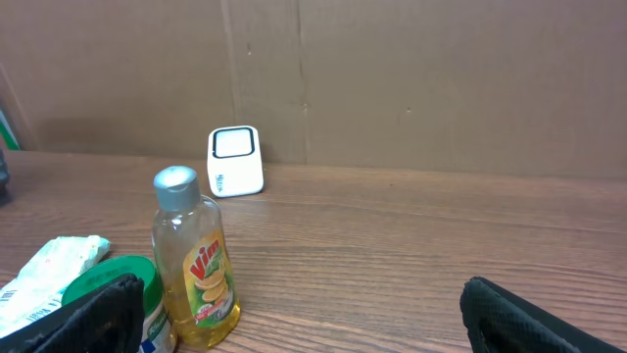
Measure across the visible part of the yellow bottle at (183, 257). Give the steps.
Actual span ≈ 5.5 cm
Endpoints: (157, 263), (226, 249)
Span in the image = √((226 − 157)² + (263 − 249)²) = 70 px
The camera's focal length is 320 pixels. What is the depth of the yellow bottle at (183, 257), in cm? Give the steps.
Distance from the camera = focal length × actual span / span in the image = 320 × 5.5 / 70 = 25.1 cm
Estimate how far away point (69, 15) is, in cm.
65.6
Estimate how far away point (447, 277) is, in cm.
35.2
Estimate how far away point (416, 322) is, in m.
0.30
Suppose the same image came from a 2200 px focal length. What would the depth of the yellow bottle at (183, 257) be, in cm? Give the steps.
Distance from the camera = focal length × actual span / span in the image = 2200 × 5.5 / 70 = 172.9 cm
